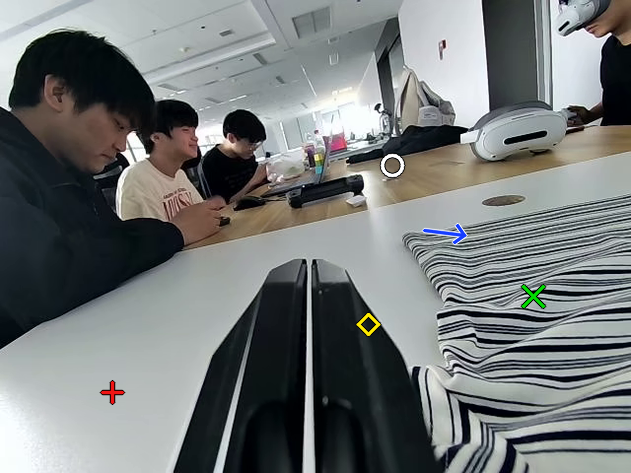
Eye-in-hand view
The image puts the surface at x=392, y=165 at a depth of 43.6 inches.
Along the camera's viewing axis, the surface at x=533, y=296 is 7.9 inches out.
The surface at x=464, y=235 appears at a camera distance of 13.4 inches.
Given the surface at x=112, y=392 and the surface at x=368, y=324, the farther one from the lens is the surface at x=112, y=392.
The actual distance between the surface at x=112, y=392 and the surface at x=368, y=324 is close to 10.2 inches.
